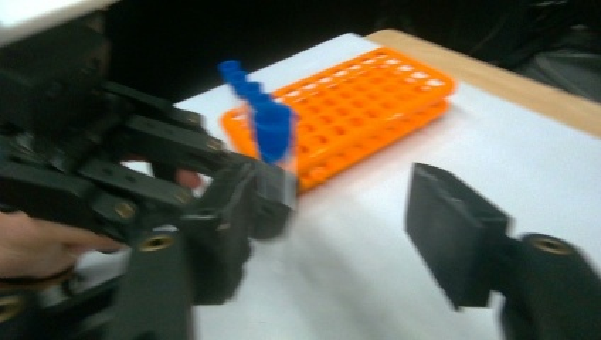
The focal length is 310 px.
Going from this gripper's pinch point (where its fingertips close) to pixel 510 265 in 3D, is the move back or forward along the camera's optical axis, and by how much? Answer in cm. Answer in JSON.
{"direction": "back", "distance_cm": 4.3}

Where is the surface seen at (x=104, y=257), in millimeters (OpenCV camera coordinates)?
(-184, 82, 288)

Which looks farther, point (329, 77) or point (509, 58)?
point (509, 58)

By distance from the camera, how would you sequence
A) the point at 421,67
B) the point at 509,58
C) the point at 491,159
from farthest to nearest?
the point at 509,58 > the point at 421,67 > the point at 491,159

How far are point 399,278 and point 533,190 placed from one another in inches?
6.27

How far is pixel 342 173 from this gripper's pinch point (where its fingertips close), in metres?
0.217

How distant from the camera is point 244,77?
255mm

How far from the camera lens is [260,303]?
0.790 feet

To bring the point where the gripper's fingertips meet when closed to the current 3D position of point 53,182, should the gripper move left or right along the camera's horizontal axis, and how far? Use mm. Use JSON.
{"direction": "left", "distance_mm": 107}

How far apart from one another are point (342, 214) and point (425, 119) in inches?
5.96

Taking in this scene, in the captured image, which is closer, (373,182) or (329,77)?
(373,182)

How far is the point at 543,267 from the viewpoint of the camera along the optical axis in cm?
6.1

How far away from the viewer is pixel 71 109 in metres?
0.142

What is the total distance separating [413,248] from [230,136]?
0.206m

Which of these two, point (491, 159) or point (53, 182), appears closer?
point (53, 182)

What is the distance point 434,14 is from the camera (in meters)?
1.378

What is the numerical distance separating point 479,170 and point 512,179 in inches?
1.13

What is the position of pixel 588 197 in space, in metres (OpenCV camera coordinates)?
(0.256, 0.025, 0.271)

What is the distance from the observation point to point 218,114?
429 mm

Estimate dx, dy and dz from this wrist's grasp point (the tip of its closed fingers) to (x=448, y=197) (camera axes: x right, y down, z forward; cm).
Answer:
(3.0, 0.1, -3.3)

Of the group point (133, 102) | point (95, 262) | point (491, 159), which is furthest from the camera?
point (491, 159)

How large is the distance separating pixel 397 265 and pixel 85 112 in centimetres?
23.5

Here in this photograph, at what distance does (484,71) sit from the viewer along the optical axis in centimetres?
46.1

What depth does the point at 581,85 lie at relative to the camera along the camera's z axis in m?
1.366

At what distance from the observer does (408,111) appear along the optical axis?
31.6 cm

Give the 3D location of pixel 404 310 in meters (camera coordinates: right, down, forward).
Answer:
(0.077, 0.104, 0.225)

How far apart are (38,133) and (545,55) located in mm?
2054
